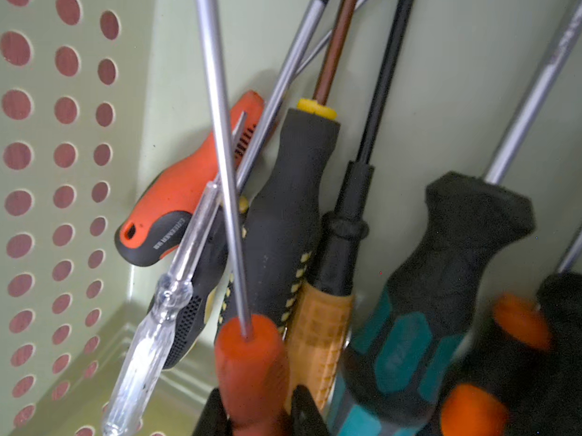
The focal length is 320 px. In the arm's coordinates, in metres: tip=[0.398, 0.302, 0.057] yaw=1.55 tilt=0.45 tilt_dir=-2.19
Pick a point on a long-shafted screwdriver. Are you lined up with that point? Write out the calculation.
Long-shafted screwdriver: pixel (284, 213)
Spot straight below the gripper: (267, 408)
Gap right in the picture: about -0.004 m
Gap up in the picture: about 0.052 m
Picture right, in the arm's axes = (cos(yaw), sin(yaw)) = (cos(1.55), sin(1.55)) = (0.021, 1.000)
Picture up, in the arm's axes = (-sin(yaw), cos(yaw)) = (-1.000, 0.021)
Move = gap right * picture right + gap up * picture up = -0.004 * (0.021, 1.000) + 0.052 * (-1.000, 0.021) = (-0.052, -0.003) m
Goal = tip + move = (0.398, 0.302) + (-0.052, -0.003) = (0.346, 0.299) m
Distance to move = sqrt((-0.052)^2 + (-0.003)^2) = 0.052 m
Lined up (within 0.02 m)? 0.052 >= 0.02, so no
